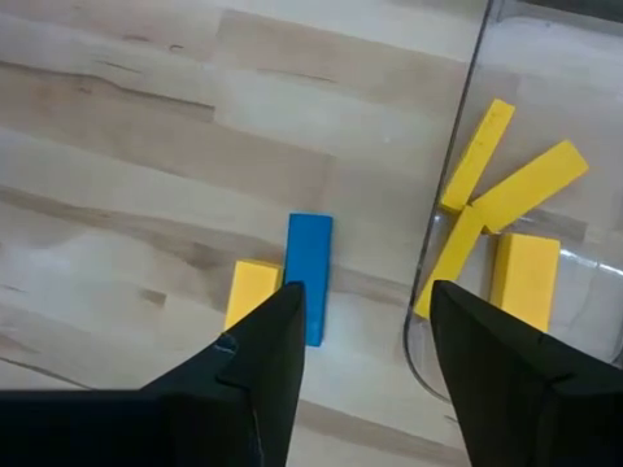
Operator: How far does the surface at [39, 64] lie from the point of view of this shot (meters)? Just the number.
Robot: 0.344
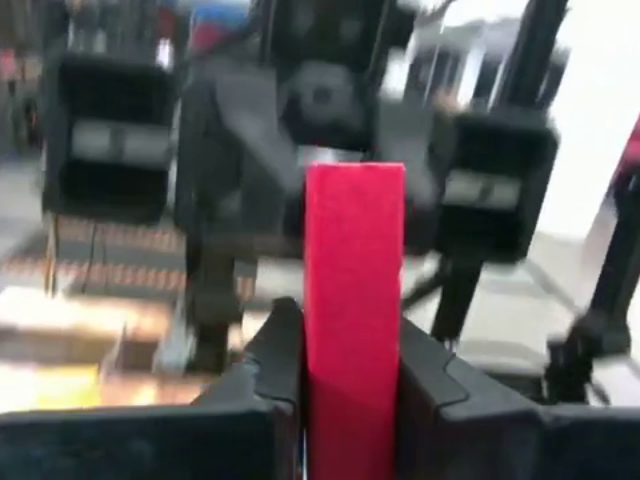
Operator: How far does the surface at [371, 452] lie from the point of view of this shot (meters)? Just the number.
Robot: 0.075
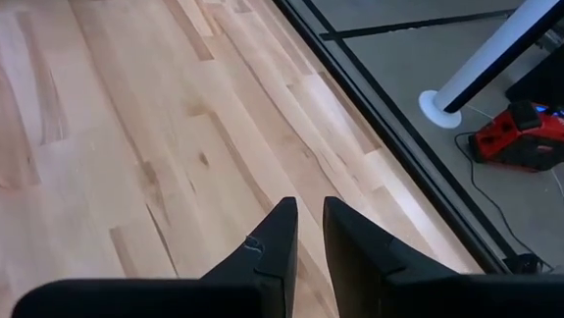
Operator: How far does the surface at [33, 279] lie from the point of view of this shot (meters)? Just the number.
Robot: 0.300
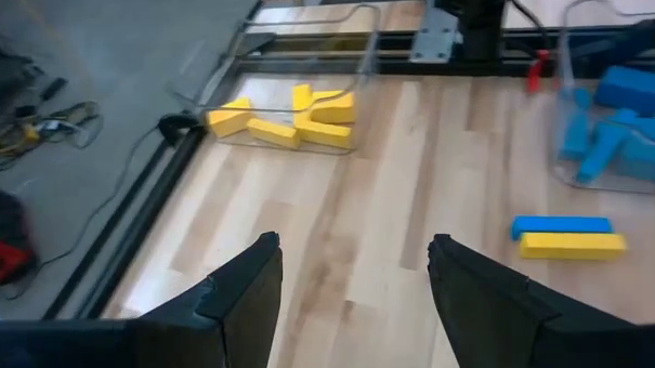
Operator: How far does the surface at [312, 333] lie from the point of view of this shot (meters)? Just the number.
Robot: 0.335
